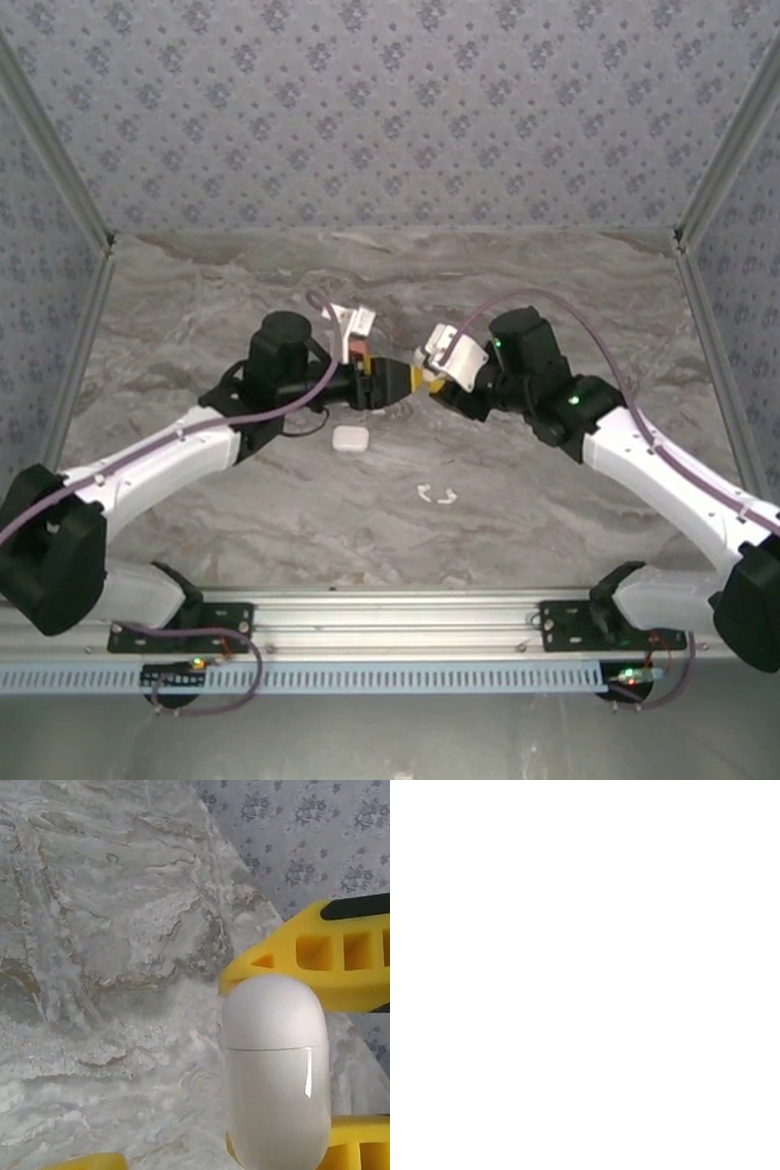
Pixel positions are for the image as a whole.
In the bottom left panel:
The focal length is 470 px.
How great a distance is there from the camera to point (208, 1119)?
38.7 cm

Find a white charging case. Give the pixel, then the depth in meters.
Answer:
(274, 1081), 0.101 meters

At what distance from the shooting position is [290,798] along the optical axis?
2.192 feet

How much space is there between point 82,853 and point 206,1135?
0.902 feet

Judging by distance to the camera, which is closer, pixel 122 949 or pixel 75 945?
pixel 75 945

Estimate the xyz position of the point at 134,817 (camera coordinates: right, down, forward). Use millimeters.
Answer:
(-65, -172, 537)

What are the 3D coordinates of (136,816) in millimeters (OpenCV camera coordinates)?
(-63, -174, 539)

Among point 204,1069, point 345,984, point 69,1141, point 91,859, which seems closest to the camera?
point 345,984

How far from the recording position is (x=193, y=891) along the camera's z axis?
54.1 centimetres

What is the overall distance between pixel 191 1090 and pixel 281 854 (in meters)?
0.433

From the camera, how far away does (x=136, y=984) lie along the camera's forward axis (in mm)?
413

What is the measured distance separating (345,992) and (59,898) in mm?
316

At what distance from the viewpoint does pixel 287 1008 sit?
4.14 inches

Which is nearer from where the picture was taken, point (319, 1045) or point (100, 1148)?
point (319, 1045)

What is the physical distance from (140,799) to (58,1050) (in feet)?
1.123

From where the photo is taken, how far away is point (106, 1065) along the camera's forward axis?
35.2 centimetres

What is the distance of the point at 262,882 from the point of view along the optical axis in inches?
28.53

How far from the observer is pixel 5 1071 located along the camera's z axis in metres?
0.304
